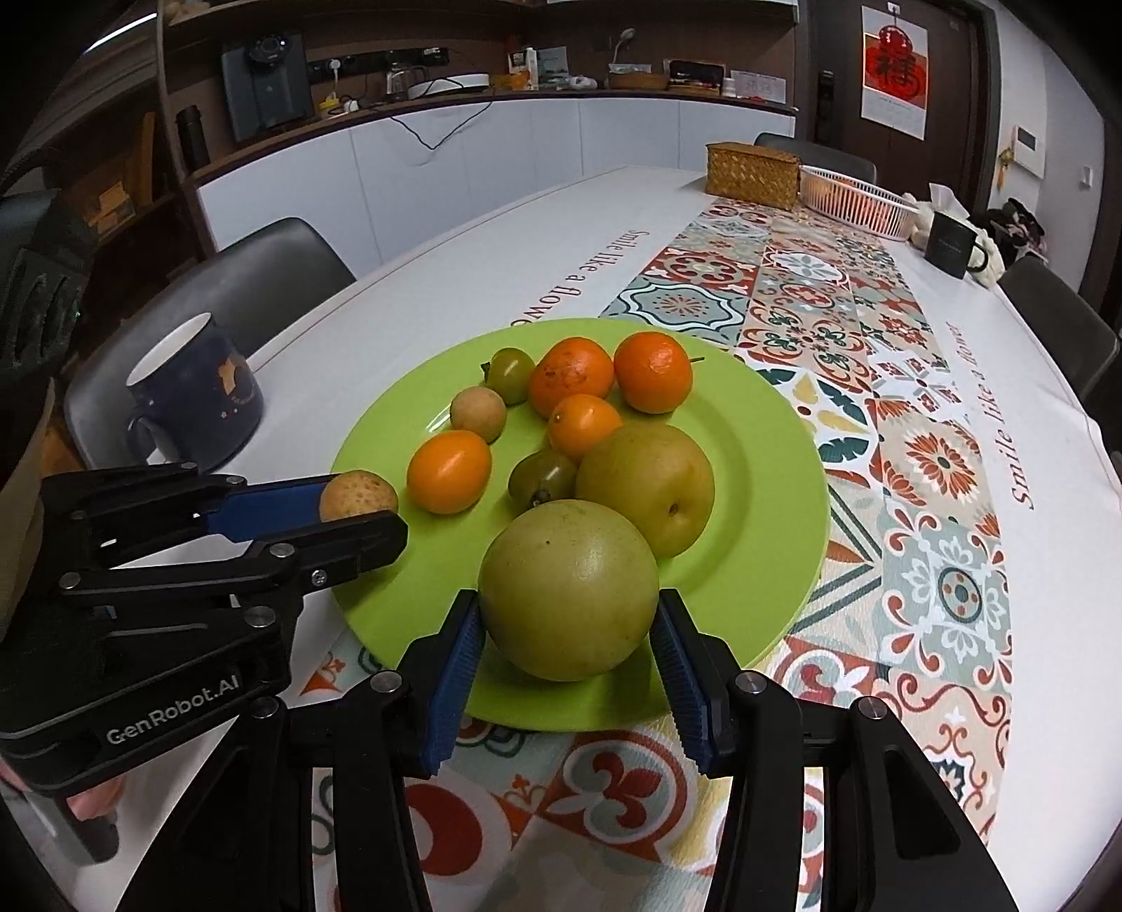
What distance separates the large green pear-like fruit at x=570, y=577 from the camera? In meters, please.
0.095
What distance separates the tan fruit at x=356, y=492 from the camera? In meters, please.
0.132
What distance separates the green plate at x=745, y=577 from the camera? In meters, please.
0.142
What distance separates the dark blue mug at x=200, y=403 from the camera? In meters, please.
0.192
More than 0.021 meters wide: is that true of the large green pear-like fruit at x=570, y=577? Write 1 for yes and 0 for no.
1
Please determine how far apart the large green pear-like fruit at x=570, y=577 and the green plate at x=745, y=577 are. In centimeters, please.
7.9
